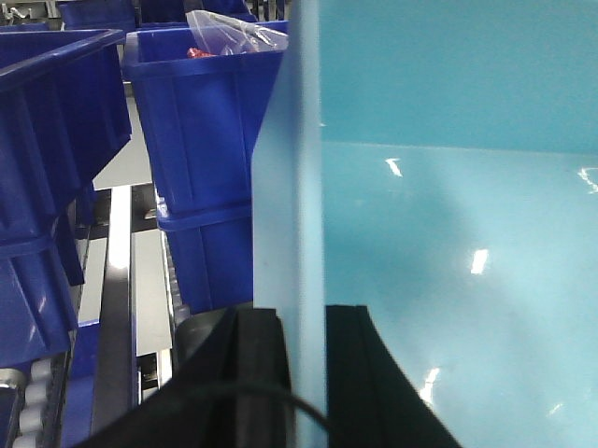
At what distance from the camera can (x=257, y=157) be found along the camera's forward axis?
0.715 feet

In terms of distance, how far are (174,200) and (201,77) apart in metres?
0.150

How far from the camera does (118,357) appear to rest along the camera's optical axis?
1.839 ft

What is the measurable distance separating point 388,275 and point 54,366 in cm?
47.3

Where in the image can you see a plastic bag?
[234, 32]

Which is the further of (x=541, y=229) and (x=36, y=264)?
(x=36, y=264)

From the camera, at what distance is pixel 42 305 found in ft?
1.646

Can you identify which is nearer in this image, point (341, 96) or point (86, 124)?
point (341, 96)

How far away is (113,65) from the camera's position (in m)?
0.807

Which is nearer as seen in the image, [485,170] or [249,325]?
[249,325]

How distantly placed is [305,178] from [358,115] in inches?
5.31

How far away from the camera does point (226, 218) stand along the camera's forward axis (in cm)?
57.7

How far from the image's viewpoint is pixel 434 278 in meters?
0.223

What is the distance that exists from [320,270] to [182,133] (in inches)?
17.11

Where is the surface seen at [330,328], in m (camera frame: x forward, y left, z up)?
(0.100, -0.009, -0.027)

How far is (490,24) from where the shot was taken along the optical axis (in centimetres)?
24.6

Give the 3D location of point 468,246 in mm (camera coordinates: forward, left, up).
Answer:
(224, -87, -21)

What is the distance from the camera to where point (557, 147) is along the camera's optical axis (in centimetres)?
24.9
